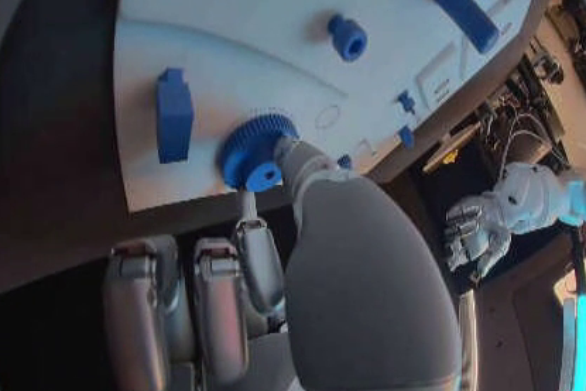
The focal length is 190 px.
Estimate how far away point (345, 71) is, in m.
0.108
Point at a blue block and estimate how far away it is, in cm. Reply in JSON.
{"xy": [174, 115], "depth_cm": 5.2}
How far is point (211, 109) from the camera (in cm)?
8.6
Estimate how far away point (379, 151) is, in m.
0.302
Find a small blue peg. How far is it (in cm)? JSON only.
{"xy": [348, 35], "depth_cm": 5.9}
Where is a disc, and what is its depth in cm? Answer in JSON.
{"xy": [257, 151], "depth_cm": 12.3}
